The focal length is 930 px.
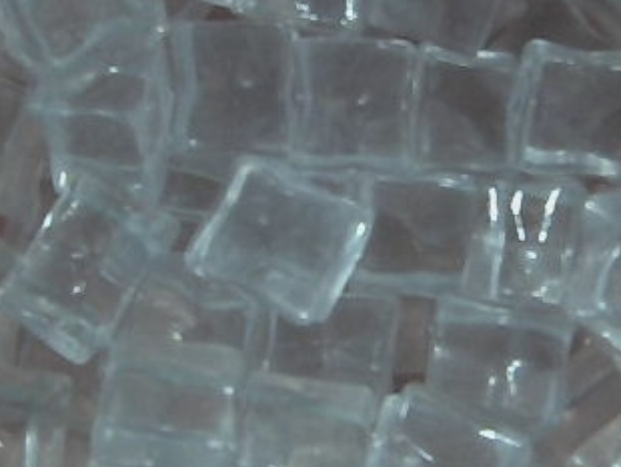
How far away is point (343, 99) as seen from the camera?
0.169 metres

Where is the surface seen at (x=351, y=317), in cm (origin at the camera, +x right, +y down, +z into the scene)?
(0.7, 1.5, 17.0)

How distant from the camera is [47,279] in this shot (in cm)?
16.4

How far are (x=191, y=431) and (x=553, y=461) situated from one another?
6.5cm

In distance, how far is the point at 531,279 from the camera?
0.554ft

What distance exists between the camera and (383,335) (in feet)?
0.562

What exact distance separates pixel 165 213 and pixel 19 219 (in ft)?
0.085

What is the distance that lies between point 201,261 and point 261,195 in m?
0.016

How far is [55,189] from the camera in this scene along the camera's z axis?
16.5 cm

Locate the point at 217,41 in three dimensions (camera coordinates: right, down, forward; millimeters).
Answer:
(-17, -34, 163)

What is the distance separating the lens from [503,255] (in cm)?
17.0

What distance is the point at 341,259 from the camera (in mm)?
164

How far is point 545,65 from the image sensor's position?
0.555 ft

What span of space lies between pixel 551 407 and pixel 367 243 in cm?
4.3

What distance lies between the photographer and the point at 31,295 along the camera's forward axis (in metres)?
0.163

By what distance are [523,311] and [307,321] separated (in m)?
0.039

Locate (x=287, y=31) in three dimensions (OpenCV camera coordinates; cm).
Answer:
(-0.4, -3.6, 16.5)

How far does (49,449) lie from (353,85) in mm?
83
